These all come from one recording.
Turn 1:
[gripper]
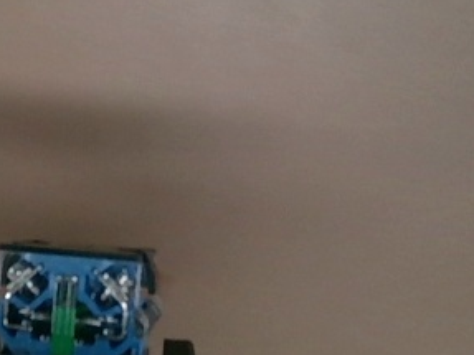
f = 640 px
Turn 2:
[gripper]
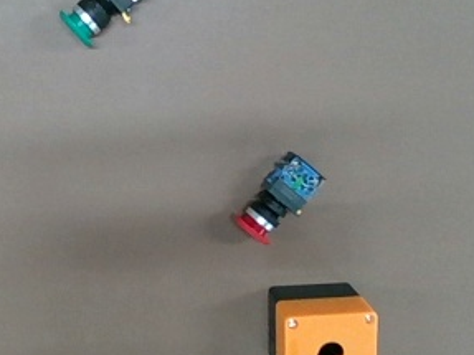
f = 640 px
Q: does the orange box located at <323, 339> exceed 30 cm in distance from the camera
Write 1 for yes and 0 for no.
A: 1
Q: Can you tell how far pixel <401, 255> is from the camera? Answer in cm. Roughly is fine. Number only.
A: 62
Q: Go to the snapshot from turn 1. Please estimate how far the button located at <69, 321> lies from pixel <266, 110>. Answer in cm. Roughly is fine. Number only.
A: 31
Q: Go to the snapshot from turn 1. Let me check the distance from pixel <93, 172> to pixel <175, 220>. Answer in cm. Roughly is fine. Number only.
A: 7
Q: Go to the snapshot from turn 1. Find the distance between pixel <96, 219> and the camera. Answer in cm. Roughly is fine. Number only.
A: 43
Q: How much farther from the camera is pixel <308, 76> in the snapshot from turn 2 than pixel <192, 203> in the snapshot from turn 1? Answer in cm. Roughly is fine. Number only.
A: 12
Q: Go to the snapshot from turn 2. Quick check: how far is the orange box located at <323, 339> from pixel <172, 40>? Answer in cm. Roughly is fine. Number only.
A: 28
